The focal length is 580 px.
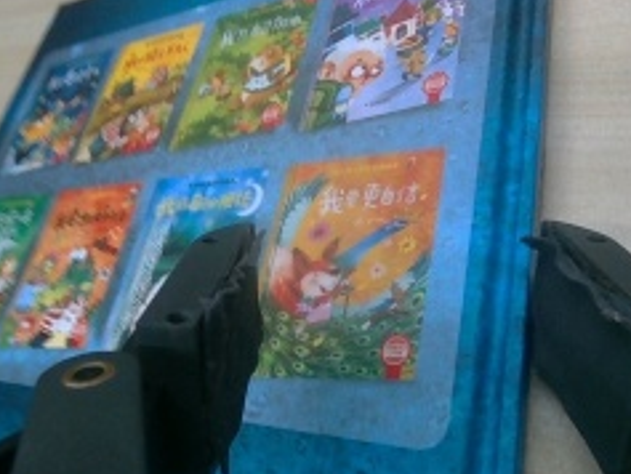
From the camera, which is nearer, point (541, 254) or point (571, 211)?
point (541, 254)

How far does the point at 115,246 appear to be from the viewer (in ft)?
0.62

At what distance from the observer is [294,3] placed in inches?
7.75

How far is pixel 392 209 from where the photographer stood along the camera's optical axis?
0.13 m

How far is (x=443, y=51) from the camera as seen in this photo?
0.15 metres

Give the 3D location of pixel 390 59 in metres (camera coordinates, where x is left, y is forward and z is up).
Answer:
(-0.021, 0.164, 0.051)

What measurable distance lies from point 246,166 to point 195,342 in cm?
10.9

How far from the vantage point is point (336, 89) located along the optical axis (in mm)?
169

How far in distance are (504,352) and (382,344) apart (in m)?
0.02

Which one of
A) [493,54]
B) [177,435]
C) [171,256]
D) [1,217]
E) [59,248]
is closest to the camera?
[177,435]

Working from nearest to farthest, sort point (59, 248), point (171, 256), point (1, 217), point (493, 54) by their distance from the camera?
point (493, 54) → point (171, 256) → point (59, 248) → point (1, 217)

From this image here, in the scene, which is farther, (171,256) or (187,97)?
(187,97)

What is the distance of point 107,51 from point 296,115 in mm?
118

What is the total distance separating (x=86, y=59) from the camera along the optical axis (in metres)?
0.25

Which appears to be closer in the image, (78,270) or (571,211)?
(571,211)

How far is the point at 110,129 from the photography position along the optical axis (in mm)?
219

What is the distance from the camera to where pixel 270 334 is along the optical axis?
0.13m

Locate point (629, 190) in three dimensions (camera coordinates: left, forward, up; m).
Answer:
(-0.065, 0.116, 0.010)

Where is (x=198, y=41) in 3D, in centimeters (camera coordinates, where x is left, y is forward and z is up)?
(4.3, 21.6, 7.3)

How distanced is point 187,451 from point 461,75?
109 millimetres

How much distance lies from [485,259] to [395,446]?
3.7cm

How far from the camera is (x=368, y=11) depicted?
17.6 centimetres

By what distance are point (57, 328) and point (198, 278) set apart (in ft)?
0.40
